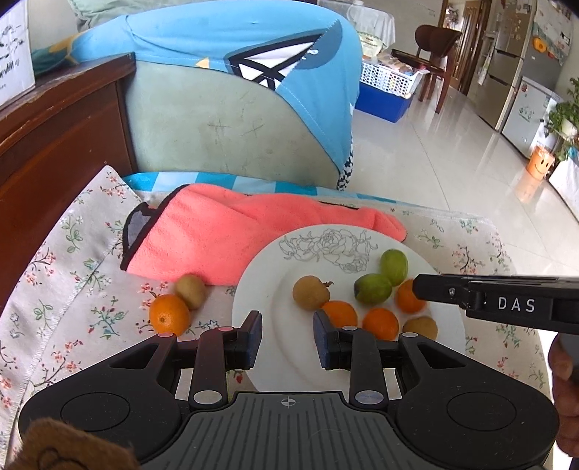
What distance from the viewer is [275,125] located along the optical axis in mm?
326

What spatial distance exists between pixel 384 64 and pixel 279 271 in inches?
63.24

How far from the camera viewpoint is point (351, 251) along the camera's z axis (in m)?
0.269

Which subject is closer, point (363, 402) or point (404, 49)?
point (363, 402)

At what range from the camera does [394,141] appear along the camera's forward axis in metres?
1.336

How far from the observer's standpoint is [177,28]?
24.6 cm

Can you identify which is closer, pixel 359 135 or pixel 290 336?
pixel 290 336

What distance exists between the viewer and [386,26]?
5.552 ft

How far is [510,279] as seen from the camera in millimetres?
110

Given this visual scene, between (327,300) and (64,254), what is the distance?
10.25 inches

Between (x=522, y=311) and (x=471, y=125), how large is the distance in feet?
9.138

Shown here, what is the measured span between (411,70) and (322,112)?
153.4cm

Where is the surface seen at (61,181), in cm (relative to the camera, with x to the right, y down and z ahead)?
(-25.4, -6.5, 22.7)

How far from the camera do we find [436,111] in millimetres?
2019

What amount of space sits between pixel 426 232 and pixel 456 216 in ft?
0.275

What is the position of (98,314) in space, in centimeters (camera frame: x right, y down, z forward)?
(-17.4, 7.0, 19.9)

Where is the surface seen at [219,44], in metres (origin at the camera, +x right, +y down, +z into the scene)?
(-0.080, -0.223, 0.258)

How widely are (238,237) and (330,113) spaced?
0.185m

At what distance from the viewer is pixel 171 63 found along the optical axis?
0.277 m

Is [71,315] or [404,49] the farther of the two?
[404,49]

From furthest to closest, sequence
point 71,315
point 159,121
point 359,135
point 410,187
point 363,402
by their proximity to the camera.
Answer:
point 359,135, point 410,187, point 159,121, point 71,315, point 363,402

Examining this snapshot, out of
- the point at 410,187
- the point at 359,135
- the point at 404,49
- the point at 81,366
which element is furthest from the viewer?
the point at 404,49

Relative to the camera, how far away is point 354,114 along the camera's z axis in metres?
1.545
